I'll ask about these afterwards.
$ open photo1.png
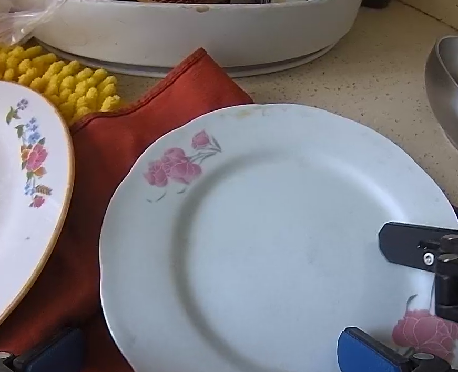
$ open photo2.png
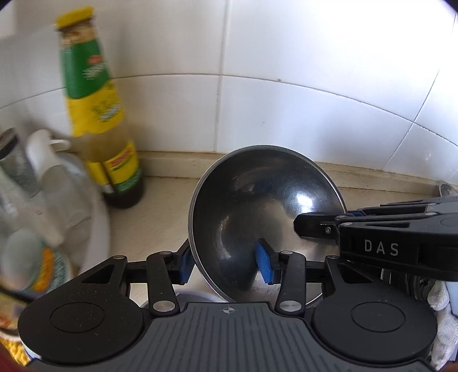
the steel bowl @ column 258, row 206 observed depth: 6.4 inches.
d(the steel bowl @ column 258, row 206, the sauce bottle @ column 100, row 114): 6.8 inches.
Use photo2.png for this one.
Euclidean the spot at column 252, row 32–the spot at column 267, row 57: 1.4 inches.
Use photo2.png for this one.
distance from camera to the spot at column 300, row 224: 6.0 inches.
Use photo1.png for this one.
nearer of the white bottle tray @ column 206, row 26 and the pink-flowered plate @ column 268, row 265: The pink-flowered plate.
